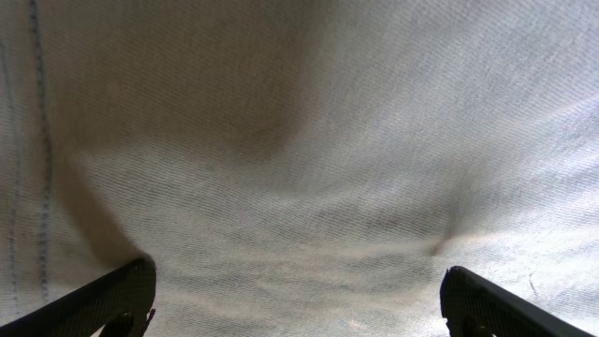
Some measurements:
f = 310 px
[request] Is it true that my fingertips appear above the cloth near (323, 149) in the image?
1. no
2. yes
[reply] 1. no
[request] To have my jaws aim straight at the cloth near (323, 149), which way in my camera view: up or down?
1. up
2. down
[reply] 1. up
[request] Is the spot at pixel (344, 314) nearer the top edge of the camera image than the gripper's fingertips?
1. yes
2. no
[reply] 2. no
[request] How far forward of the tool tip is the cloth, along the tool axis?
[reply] 0.5 centimetres
